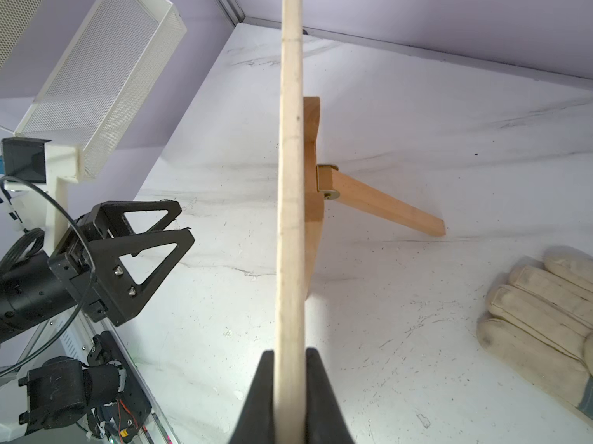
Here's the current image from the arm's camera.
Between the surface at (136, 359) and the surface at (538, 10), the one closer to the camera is the surface at (538, 10).
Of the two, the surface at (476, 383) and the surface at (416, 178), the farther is the surface at (416, 178).
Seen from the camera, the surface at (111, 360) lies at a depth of 51.0 centimeters.
